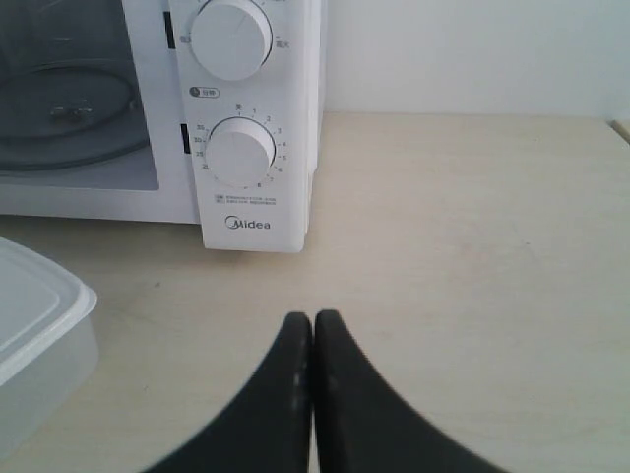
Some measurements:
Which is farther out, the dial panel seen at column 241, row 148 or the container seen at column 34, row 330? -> the dial panel
